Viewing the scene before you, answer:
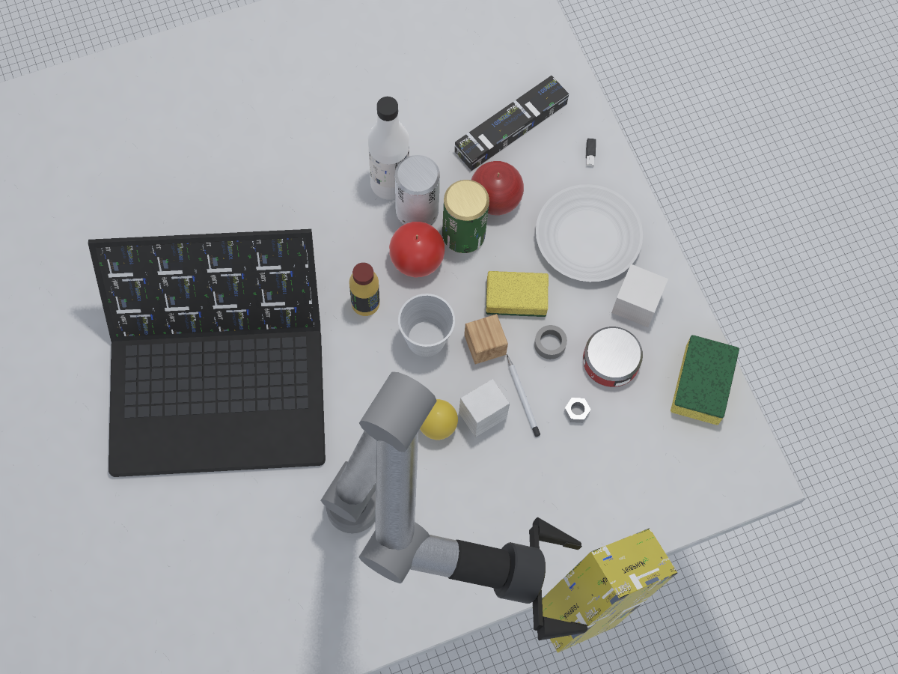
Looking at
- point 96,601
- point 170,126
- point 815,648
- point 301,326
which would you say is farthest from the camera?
point 815,648

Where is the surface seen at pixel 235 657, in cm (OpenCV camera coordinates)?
(-29.1, 43.5, 190.8)

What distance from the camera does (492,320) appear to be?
2042 mm

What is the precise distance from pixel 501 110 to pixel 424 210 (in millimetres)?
226

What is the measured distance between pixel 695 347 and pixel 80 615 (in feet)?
3.11

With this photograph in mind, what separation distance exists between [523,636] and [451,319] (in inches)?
34.36

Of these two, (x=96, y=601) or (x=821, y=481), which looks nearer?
(x=96, y=601)

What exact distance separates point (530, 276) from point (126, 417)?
2.048ft

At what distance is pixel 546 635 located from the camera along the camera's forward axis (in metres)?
1.59

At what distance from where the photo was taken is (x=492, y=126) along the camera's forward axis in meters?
2.18

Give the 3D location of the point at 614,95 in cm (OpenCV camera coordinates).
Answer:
(36.4, -53.0, 307.9)

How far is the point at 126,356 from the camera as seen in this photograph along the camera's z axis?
204.7 cm

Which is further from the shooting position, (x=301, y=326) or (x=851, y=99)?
(x=851, y=99)

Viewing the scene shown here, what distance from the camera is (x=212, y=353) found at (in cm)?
205.2

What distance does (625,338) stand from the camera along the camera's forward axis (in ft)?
6.73

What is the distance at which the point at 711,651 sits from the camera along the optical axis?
8.690 ft

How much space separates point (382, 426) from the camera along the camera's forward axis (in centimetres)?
141.1
